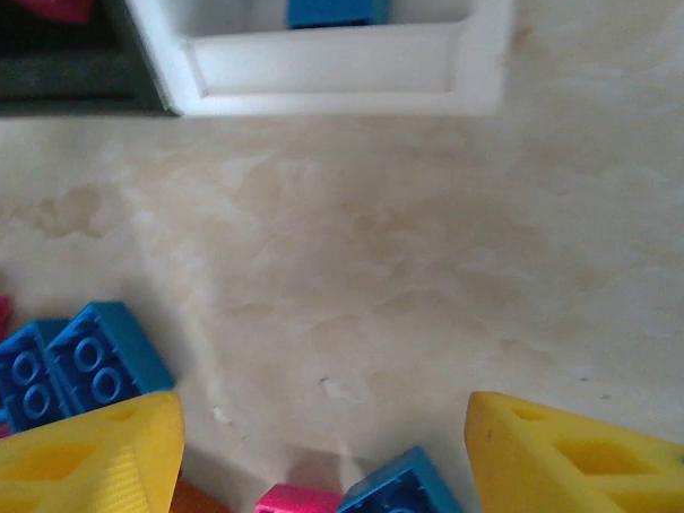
Operator: From the camera's view, which side of the blue brick @ (107,363) faces away from the blue lego @ (408,485), right or left, so a sideways reach there won't hit the blue lego @ (408,485)?
Robot: left
Operator: A scan reads the image's pixels row by row starting from the bottom. Which does it reach first, the blue brick @ (107,363) or the magenta-pink lego @ (288,493)?
Robot: the magenta-pink lego
Operator: From the camera, which is not to the left of the other, the blue lego @ (408,485) or the magenta-pink lego @ (288,493)?
Robot: the blue lego
Operator: Which way should the camera pan to push the blue brick @ (107,363) out of the frame as quickly as possible: left or right?
Robot: right
